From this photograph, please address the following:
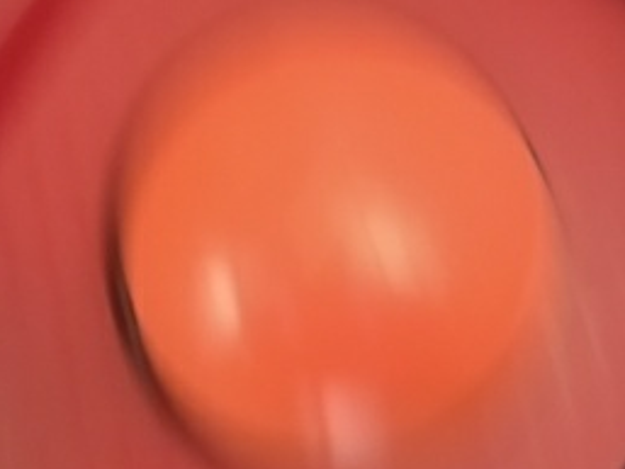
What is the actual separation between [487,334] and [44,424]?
0.295ft

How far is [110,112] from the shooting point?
166mm

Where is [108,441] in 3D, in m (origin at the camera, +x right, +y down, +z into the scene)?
(-0.041, 0.042, 0.160)

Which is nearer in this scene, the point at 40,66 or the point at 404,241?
the point at 404,241

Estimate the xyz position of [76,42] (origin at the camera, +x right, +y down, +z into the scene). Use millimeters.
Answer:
(-49, -40, 167)

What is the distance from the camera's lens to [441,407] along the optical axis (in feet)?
0.432

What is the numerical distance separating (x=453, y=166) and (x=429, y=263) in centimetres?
1.7

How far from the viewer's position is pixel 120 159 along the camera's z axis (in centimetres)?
16.5

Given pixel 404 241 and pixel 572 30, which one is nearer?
pixel 404 241

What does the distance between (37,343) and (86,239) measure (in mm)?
23

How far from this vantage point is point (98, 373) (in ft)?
0.528

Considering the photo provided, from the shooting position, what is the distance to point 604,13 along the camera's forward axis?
0.172m

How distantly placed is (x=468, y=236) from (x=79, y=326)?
3.15 inches

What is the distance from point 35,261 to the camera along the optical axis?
0.162 meters

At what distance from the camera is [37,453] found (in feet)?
0.521

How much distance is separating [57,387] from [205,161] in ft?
0.199

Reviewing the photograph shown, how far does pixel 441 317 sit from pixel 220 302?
3.6 cm

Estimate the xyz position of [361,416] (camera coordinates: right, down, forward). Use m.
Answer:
(0.008, 0.030, 0.130)

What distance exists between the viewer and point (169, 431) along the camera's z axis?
161 mm

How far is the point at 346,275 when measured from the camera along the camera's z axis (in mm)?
131

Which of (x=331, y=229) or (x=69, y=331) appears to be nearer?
(x=331, y=229)
